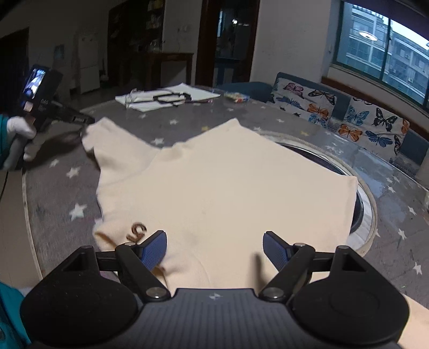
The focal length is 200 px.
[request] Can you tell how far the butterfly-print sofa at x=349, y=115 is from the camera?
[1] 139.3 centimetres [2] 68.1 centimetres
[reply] [1]
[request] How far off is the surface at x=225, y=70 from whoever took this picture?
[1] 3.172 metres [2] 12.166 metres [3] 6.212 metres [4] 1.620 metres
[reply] [1]
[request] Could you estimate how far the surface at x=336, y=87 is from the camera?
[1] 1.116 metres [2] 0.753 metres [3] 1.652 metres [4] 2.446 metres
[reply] [3]
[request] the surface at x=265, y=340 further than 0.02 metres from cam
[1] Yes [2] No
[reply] [1]
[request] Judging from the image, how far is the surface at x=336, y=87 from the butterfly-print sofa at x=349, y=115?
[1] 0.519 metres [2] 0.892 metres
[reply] [1]
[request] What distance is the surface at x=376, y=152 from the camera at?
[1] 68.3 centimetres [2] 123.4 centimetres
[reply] [2]
